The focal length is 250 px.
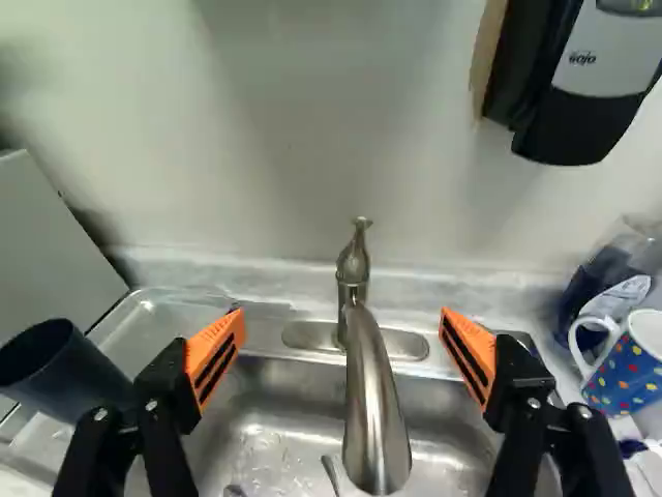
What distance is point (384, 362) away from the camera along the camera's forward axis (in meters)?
0.197

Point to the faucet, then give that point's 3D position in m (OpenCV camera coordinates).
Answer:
(378, 425), at (0.026, 0.116, 0.172)

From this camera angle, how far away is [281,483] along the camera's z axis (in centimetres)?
45.0

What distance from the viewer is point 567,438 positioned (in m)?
0.099

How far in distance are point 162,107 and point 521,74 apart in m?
0.435

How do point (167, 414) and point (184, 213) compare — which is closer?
point (167, 414)

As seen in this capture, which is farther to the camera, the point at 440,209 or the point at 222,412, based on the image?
the point at 222,412

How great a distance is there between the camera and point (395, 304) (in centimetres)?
48.2

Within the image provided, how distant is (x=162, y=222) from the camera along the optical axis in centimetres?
47.3

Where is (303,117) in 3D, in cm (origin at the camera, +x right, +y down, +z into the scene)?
(-4.9, -18.7, 32.6)

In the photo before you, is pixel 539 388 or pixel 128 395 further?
pixel 128 395

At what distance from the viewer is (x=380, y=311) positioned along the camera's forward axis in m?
0.491

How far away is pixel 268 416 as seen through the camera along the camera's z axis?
0.508m

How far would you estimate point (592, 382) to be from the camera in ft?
1.094

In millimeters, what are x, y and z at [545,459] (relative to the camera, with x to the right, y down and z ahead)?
(262, 257, 306)

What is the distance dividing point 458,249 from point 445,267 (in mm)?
43

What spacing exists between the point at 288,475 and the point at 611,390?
0.529 meters

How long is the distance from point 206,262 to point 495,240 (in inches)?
20.93
